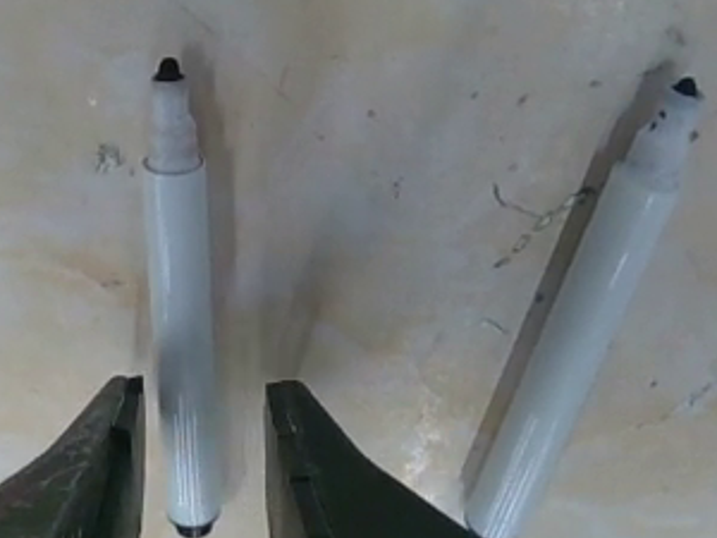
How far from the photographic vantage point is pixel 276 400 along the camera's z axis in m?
0.139

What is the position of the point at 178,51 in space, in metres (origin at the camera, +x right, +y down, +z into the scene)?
(-0.024, -0.029, 0.125)

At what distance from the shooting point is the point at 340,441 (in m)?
0.119

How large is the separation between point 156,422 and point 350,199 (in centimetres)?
5.4

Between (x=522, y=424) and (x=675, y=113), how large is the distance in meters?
0.053

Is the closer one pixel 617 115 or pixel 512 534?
pixel 617 115

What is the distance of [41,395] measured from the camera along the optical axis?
155 millimetres

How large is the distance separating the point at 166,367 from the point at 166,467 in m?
0.023

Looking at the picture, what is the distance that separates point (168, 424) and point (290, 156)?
5.0 cm

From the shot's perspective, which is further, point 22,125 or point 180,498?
point 180,498

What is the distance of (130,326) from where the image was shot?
148mm

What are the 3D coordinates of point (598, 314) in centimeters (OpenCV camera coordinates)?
(3.4, 0.6, 13.8)

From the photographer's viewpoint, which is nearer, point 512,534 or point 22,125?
point 22,125

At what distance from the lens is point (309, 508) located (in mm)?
98

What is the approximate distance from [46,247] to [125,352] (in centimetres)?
2.2

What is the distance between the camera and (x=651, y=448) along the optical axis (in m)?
0.160

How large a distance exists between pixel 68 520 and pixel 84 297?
6.2cm

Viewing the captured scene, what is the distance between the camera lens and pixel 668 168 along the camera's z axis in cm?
12.7

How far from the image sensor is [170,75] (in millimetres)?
121

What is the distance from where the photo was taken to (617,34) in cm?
12.5

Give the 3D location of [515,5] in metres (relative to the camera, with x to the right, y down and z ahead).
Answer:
(0.019, -0.033, 0.123)
